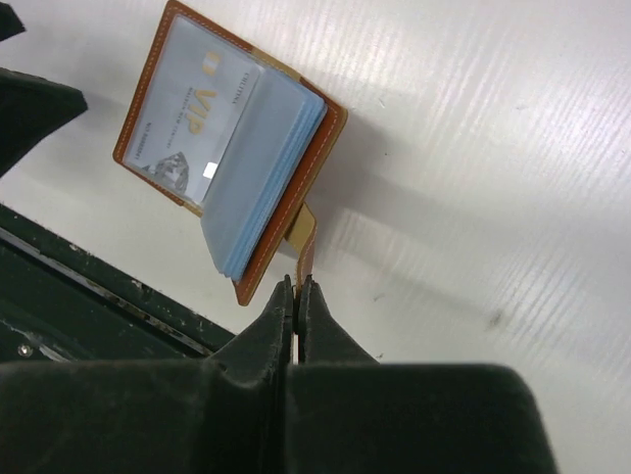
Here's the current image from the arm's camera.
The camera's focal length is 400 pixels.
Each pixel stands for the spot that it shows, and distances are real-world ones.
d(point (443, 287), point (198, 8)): 20.6cm
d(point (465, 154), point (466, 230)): 3.8cm
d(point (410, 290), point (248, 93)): 13.8cm
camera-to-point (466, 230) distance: 20.4cm
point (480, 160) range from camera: 19.5cm
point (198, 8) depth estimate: 22.5cm
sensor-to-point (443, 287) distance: 21.4cm
